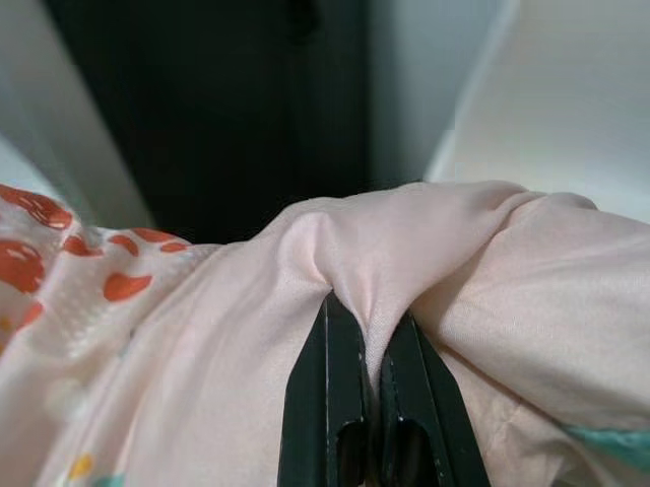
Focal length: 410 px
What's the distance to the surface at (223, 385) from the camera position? 113mm
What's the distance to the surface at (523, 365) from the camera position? 89mm
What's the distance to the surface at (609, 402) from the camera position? 81mm
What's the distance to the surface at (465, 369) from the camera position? 99mm
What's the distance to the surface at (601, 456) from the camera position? 89mm
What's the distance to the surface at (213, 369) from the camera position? 120mm
